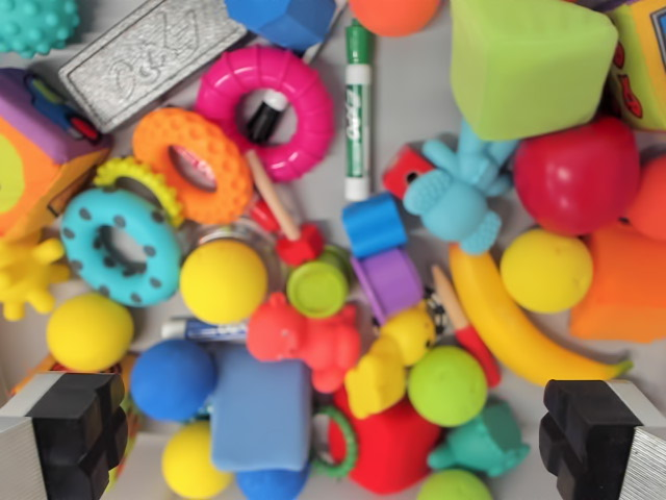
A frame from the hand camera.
distance between the green marker at (358, 109) and the yellow ball at (224, 281): 0.15 m
distance from camera to the green cube at (531, 63): 0.29 m
the red block at (393, 450) camera range: 0.42 m
